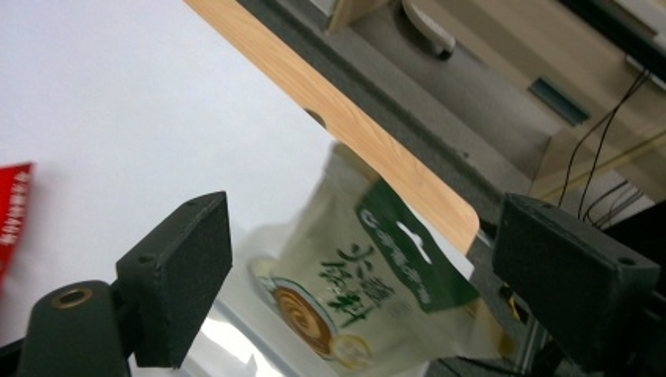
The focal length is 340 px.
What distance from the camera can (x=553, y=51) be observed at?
3.563 feet

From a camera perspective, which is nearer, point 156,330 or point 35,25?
point 156,330

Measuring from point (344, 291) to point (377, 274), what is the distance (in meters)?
0.031

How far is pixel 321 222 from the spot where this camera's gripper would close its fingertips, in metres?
0.113

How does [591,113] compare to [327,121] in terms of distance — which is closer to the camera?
[327,121]

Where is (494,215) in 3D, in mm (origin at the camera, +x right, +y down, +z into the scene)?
(623, 108, 1311)

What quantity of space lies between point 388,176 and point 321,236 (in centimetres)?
21.8

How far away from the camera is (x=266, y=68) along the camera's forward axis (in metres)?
0.440

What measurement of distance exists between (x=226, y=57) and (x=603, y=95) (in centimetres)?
119.6

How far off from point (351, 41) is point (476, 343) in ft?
5.136

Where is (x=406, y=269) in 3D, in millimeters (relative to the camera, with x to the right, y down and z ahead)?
(41, 46, 191)

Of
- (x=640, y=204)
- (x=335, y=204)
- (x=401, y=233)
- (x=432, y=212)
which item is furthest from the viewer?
(x=640, y=204)

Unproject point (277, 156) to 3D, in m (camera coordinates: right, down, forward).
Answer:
(-0.057, -0.033, 0.356)

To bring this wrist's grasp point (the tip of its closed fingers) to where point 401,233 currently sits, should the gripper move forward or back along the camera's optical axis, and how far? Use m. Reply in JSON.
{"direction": "forward", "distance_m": 0.067}

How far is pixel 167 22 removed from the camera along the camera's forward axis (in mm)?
395

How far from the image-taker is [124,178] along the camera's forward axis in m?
0.290

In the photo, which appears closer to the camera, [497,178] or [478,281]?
[478,281]

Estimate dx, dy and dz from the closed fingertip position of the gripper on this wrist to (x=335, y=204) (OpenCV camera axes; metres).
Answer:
(-0.007, 0.004, 0.101)

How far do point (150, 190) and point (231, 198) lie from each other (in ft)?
0.224

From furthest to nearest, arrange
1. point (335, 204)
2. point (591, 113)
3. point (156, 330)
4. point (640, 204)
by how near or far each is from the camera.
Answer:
point (640, 204) > point (591, 113) > point (335, 204) > point (156, 330)

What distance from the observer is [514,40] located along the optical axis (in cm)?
113.4

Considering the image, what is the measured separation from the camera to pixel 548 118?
1815 millimetres

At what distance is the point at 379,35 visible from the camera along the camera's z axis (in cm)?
165.0

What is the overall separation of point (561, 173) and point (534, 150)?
1.056 ft

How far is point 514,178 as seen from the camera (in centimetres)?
146.6

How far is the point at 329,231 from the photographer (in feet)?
0.729

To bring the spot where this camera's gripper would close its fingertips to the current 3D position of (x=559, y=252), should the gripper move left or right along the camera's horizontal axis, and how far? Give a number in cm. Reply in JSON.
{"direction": "right", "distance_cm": 4.0}
